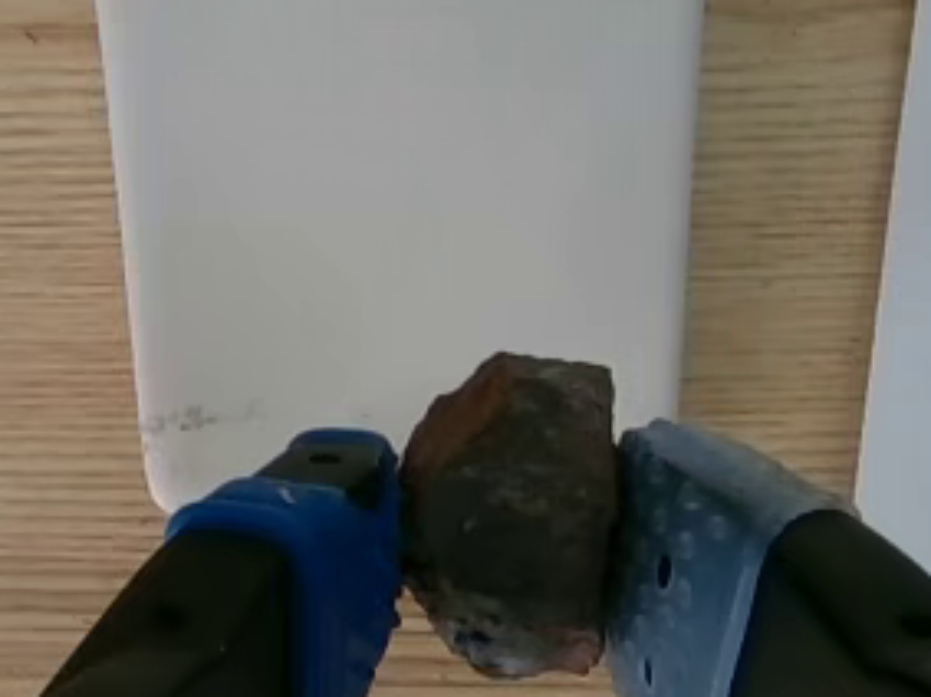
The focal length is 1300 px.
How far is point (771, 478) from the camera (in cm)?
11.2
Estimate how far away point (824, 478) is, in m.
0.16
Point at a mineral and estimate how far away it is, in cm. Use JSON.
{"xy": [514, 507], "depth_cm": 12.3}
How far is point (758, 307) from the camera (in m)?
0.15
